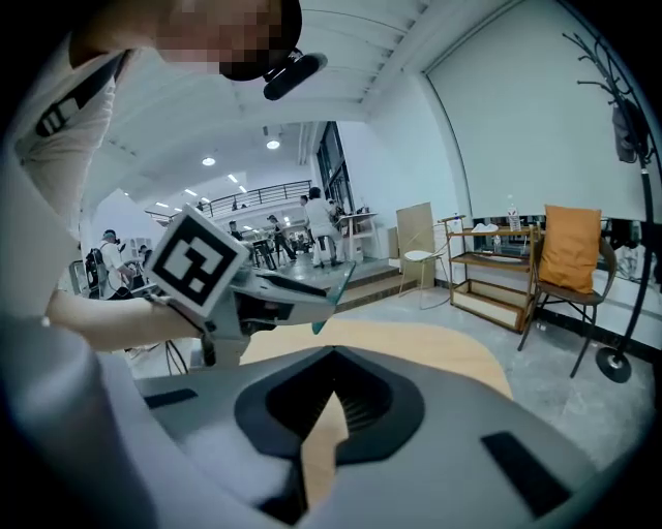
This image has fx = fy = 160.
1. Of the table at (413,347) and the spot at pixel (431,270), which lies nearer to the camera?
The table at (413,347)
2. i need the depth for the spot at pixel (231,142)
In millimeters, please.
Approximately 3964 mm
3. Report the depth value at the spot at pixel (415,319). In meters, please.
Approximately 1.182 m
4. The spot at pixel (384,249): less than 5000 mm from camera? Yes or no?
Yes
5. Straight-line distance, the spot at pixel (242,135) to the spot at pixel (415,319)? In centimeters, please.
Approximately 690.2 cm
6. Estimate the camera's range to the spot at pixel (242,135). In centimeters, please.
Approximately 395.8 cm
